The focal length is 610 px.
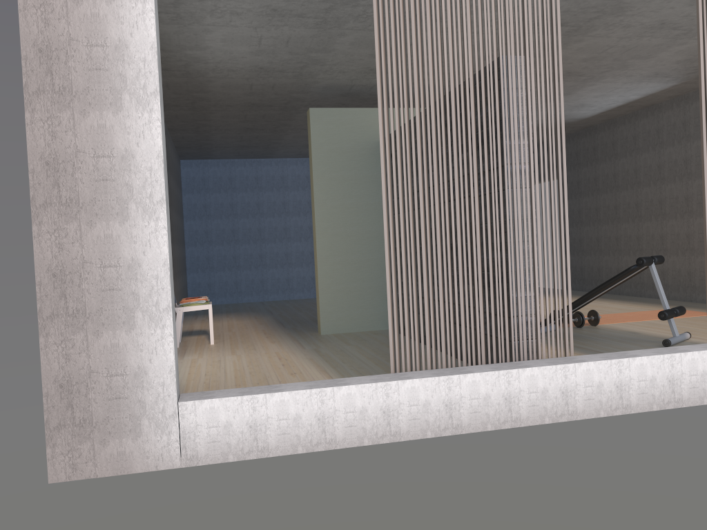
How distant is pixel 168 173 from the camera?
8.31 meters

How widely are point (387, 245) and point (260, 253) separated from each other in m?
8.80

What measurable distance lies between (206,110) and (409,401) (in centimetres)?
571

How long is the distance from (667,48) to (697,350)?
3.84 metres

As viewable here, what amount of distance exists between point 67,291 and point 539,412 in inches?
95.9

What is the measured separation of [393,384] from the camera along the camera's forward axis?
3099 millimetres

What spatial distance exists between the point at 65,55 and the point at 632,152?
27.8 feet

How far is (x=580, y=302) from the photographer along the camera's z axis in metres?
5.67

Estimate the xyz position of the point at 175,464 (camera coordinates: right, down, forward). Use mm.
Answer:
(-833, 937, 2869)

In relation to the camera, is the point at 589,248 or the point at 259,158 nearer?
the point at 589,248

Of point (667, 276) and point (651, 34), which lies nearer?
point (651, 34)

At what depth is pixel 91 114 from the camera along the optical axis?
2765 millimetres

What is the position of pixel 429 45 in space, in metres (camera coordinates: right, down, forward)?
(0.41, -1.19, 3.33)

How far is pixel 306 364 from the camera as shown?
5070 mm

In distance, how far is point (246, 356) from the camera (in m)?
5.62

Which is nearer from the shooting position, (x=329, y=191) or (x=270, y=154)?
(x=329, y=191)

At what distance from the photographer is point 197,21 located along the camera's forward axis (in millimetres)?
4752

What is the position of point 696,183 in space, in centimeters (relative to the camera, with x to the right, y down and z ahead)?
(448, -106, 800)

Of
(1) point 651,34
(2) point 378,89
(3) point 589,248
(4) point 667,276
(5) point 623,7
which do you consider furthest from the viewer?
(3) point 589,248

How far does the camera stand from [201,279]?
11634 millimetres

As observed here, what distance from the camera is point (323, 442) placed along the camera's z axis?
3026mm

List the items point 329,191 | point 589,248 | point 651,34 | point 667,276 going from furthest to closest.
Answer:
point 589,248
point 667,276
point 329,191
point 651,34

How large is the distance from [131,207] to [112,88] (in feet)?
1.78
